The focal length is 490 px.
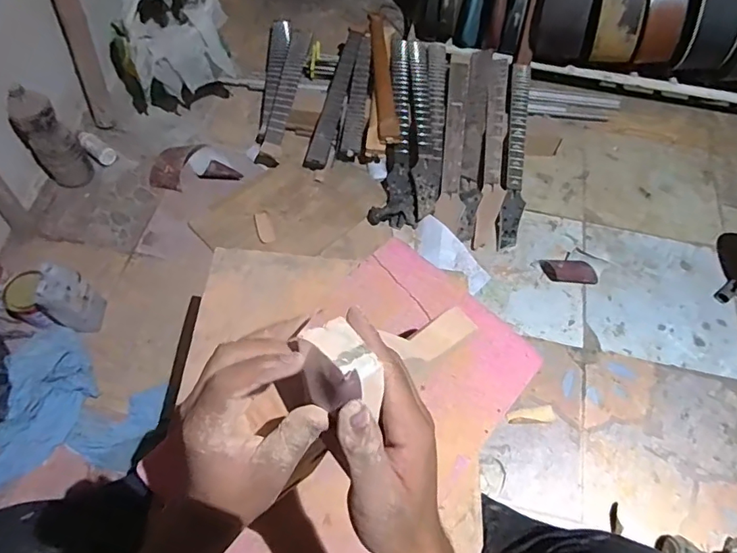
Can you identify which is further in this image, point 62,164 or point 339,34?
point 339,34

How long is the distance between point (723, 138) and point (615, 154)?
37.8cm

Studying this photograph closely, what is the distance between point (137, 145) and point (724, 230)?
1.759 m

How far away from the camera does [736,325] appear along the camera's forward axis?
125.1 centimetres

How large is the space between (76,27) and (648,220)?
66.45 inches

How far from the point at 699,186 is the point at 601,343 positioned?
0.656 meters

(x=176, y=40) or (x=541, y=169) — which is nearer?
(x=176, y=40)

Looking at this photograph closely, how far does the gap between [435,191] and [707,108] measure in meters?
1.056

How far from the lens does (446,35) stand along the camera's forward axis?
5.198 feet

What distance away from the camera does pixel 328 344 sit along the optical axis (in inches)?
11.44

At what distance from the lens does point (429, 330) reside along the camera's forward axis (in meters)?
0.588

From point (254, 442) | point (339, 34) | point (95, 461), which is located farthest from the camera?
point (339, 34)

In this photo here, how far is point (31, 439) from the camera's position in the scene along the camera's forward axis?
3.471 ft

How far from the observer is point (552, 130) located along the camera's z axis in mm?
1544

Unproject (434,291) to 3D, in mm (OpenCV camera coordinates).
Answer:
(111, 25, 832)

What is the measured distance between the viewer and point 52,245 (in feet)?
4.373

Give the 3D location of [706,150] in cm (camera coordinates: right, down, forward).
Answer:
(107.5, -40.1, 157.2)

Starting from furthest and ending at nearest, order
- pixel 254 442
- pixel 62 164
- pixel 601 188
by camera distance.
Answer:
pixel 601 188 > pixel 62 164 > pixel 254 442

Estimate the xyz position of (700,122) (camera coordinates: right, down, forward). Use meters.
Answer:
(1.102, -0.512, 1.640)

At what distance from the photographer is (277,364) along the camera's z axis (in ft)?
0.938

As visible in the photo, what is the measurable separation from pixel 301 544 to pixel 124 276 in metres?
0.935

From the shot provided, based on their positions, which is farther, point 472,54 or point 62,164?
point 472,54

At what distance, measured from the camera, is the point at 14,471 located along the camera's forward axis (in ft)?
3.415
